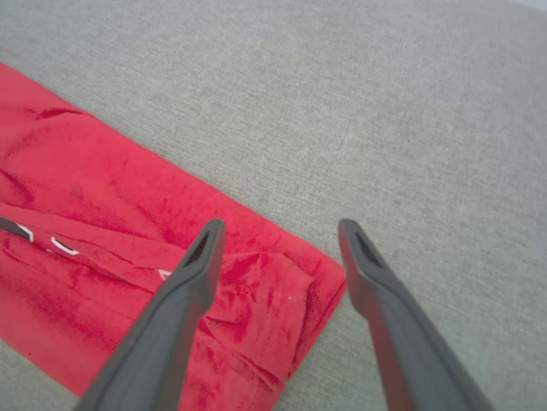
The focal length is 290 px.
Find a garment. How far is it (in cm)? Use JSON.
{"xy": [76, 238], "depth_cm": 17.5}
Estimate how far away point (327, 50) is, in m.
0.227
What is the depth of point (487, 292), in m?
0.159
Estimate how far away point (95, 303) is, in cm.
16.3
